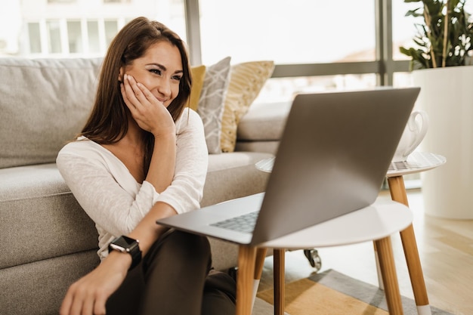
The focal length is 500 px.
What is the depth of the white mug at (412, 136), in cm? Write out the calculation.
Endpoints: (422, 110), (401, 161)
Actual size: about 15.7 cm
Size in pixels = sqrt((422 - 401)^2 + (161 - 110)^2) = 55 px
Depth = focal length * actual size / size in pixels = 500 * 15.7 / 55 = 142.7 cm
